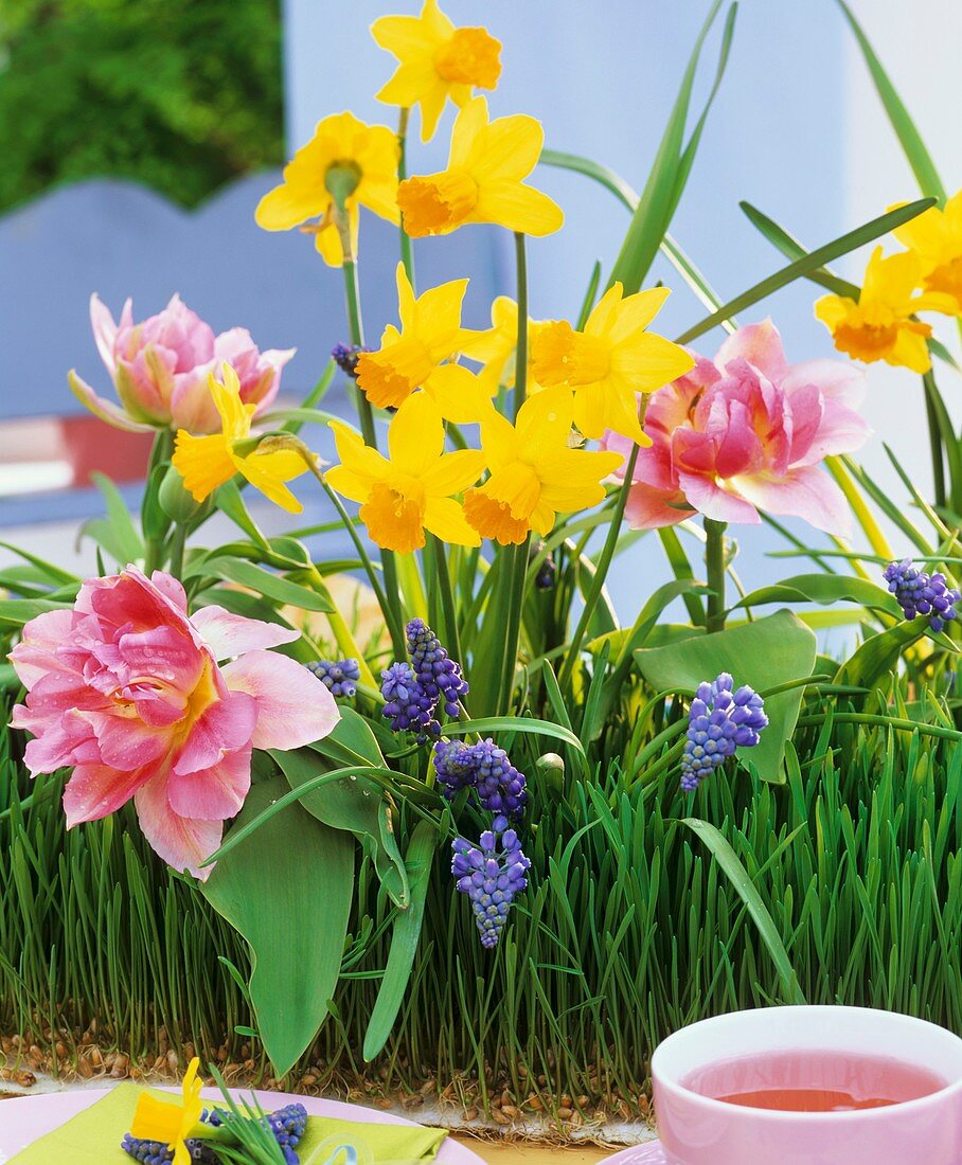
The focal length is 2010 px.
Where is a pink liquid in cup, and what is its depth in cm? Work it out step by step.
Position in the image: (813, 1081)
Edges: (682, 1081), (946, 1081)
Apparent span = 946 - 682 = 264 px
Real span ≈ 7.1 cm
Depth = focal length × real span / apparent span = 2010 × 7.1 / 264 = 54.1 cm
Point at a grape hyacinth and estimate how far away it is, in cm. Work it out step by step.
Position in the image: (490, 876)
Edges: (488, 947), (496, 817)
Apparent span = √((496 - 488)² + (947 - 817)²) = 130 px
Real span ≈ 4.0 cm
Depth = focal length × real span / apparent span = 2010 × 4.0 / 130 = 61.8 cm
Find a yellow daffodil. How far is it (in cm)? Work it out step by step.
Position in the image: (483, 178)
Edges: (405, 217), (540, 151)
Apparent span = √((540 - 405)² + (217 - 151)²) = 150 px
Real span ≈ 4.8 cm
Depth = focal length × real span / apparent span = 2010 × 4.8 / 150 = 64.3 cm
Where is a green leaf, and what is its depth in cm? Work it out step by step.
Position in the image: (287, 918)
Edges: (280, 778), (289, 1070)
Apparent span = √((289 - 280)² + (1070 - 778)²) = 292 px
Real span ≈ 9.1 cm
Depth = focal length × real span / apparent span = 2010 × 9.1 / 292 = 62.6 cm
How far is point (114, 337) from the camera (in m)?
0.806
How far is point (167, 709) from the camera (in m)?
0.621
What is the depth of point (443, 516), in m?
0.640
